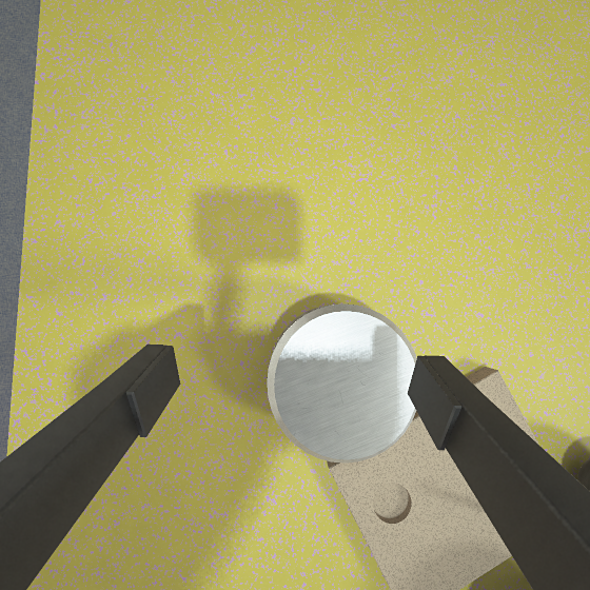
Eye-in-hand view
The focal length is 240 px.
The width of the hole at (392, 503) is 2.4 cm.
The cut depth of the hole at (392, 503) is 0.4 cm.
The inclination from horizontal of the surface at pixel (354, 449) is 0°.
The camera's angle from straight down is 5°.
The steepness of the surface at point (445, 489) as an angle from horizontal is 0°.
